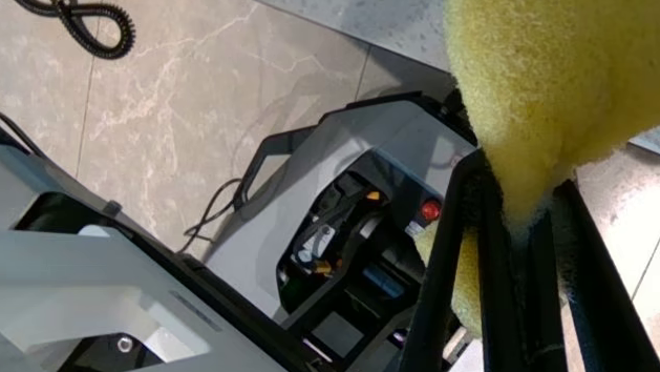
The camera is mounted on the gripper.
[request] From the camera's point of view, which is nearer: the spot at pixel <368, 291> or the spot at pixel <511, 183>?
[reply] The spot at pixel <511, 183>
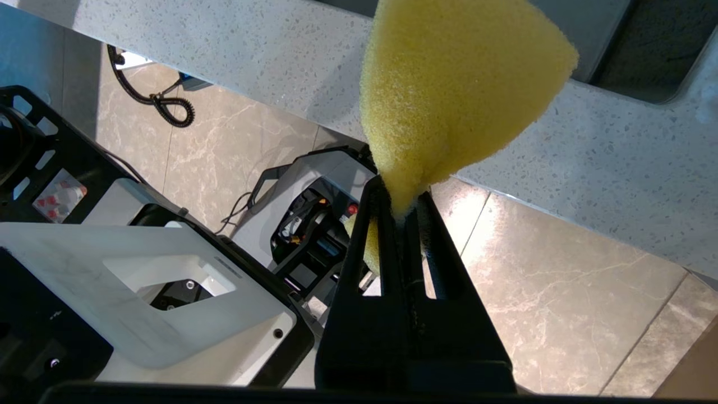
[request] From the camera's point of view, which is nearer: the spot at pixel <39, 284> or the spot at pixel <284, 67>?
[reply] The spot at pixel <39, 284>
